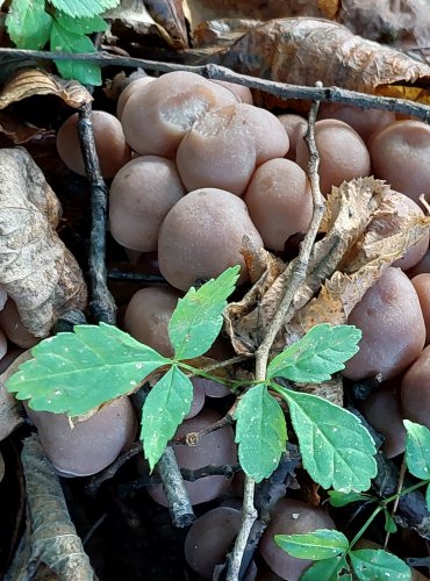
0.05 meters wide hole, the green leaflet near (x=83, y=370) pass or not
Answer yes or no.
yes
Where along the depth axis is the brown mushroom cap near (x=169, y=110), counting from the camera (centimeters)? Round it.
approx. 34 centimeters
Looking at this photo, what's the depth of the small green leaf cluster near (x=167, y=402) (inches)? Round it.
approx. 11 inches
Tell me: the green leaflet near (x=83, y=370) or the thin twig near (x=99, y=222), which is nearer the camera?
the green leaflet
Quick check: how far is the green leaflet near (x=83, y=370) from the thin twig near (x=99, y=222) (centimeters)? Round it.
approx. 8 centimeters
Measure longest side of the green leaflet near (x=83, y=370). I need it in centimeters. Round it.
approx. 4 centimeters
